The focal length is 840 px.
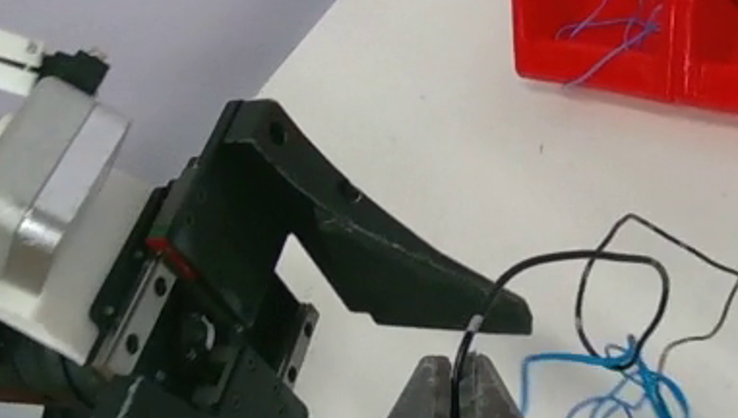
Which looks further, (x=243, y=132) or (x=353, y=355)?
(x=353, y=355)

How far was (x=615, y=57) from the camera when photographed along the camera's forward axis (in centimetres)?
52.7

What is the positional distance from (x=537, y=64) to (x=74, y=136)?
1.337 feet

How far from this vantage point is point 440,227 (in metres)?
0.596

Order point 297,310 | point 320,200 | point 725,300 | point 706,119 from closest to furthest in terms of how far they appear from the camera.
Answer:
point 320,200
point 297,310
point 725,300
point 706,119

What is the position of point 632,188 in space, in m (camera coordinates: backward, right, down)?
(-0.526, 0.170, -0.013)

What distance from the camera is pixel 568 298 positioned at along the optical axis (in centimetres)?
51.3

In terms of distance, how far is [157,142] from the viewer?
2.650ft

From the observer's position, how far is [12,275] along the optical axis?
8.88 inches

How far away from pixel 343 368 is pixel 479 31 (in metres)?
0.286

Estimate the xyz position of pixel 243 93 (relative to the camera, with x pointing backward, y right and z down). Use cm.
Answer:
(-83.3, -11.8, -11.0)

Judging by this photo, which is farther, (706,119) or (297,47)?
(297,47)

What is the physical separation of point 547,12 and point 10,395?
0.411 metres

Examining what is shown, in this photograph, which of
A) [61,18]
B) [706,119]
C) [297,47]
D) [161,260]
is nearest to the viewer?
[161,260]

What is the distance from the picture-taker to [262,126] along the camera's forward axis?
0.909 feet

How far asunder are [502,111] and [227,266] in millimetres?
381

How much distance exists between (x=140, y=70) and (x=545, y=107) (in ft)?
1.208

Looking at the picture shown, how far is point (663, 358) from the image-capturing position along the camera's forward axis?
461 mm

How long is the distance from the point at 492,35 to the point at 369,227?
403 mm

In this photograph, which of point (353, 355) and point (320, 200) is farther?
point (353, 355)

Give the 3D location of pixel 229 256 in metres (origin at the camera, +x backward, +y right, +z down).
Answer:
(-0.277, -0.044, 0.016)

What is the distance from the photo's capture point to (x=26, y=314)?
22.9 cm

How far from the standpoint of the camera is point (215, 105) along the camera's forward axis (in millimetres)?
823
